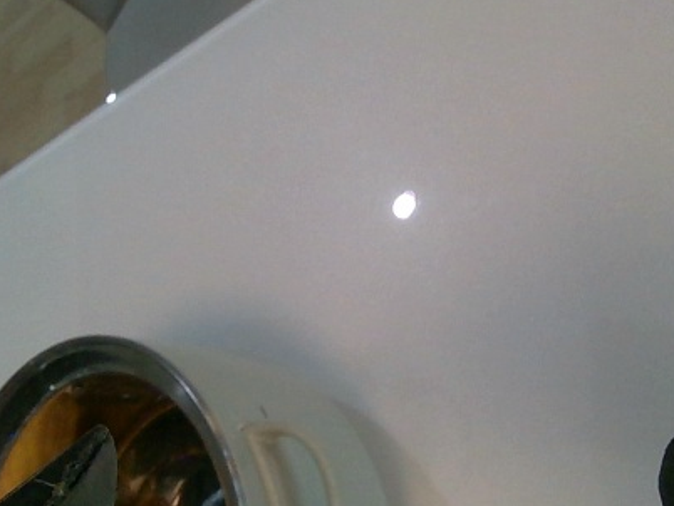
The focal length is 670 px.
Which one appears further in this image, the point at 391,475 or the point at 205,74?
the point at 205,74

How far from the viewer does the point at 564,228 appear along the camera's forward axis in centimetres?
38.8

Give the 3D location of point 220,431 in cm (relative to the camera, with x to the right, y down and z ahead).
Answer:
(-4.9, 7.5, 27.7)

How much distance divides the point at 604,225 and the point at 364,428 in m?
0.184

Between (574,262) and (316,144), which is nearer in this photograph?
(574,262)

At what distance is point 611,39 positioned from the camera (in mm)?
412

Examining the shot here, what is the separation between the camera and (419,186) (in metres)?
0.451

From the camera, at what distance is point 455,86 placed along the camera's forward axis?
462 mm

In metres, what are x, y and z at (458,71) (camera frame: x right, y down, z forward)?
(0.082, -0.123, 0.464)

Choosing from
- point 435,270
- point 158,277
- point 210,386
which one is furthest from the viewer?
point 158,277

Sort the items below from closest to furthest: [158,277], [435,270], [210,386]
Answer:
[210,386], [435,270], [158,277]

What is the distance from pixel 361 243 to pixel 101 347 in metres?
0.192

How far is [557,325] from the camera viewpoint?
370 mm

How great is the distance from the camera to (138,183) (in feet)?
2.007

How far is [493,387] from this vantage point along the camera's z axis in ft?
1.234

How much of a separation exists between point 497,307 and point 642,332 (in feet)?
0.266

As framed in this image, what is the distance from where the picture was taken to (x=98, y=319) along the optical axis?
58.2 centimetres

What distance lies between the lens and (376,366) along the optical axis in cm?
42.1

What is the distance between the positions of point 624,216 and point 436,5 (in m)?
0.215

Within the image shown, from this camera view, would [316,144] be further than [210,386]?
Yes

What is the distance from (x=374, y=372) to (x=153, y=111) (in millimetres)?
356

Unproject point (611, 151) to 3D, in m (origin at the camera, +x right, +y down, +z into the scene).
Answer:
(0.158, -0.058, 0.390)

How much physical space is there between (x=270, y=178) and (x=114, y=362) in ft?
0.751
